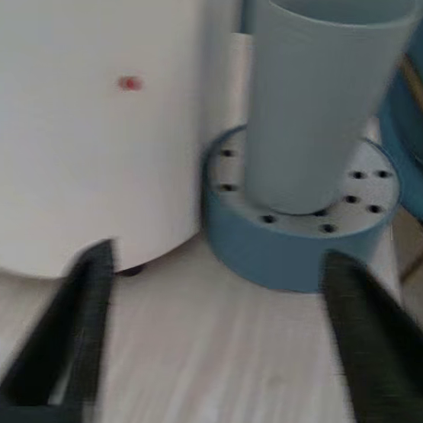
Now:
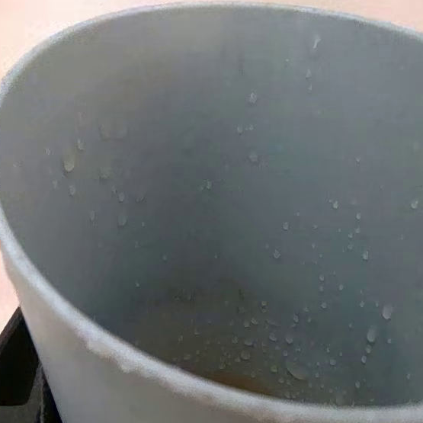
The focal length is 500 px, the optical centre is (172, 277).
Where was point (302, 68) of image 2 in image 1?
out of view
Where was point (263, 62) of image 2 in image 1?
out of view
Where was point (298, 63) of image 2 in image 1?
out of view
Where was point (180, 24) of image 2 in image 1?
out of view
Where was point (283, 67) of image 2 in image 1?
out of view
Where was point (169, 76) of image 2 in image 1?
out of view
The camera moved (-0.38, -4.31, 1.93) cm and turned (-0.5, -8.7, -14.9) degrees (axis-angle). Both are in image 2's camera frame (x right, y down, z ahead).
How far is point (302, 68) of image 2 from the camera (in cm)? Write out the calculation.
In image 1: out of view, so can't triangulate
Estimated depth ~ 9.6 cm
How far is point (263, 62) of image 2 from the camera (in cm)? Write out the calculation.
In image 1: out of view, so can't triangulate
Estimated depth ~ 9.8 cm
